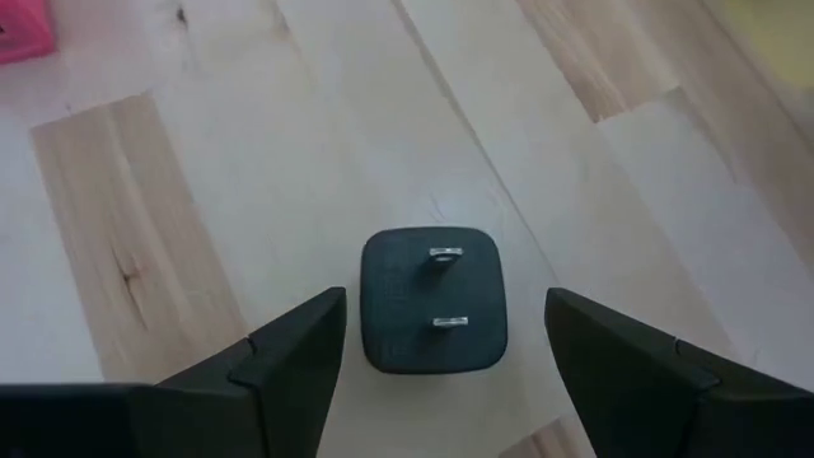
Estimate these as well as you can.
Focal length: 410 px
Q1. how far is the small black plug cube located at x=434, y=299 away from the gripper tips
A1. 0.023 meters.

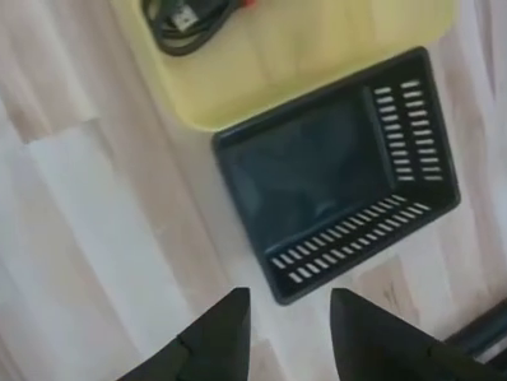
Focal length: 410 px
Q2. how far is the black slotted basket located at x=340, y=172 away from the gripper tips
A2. 0.221 meters.

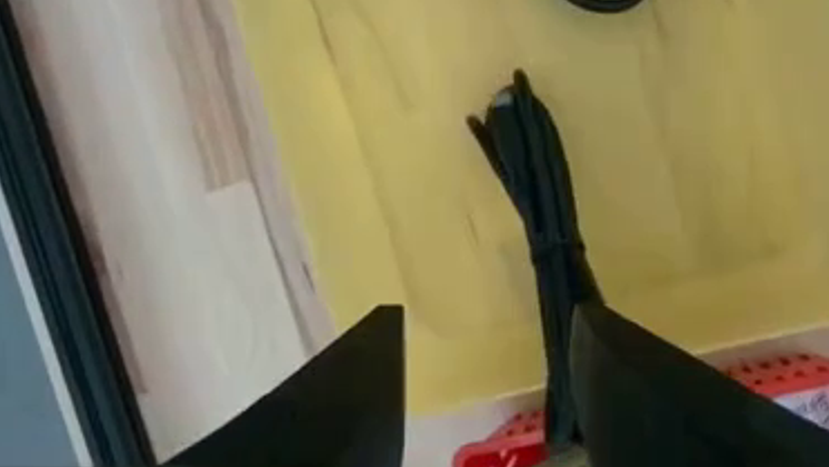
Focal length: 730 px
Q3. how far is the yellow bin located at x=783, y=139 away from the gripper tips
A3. 0.215 meters.

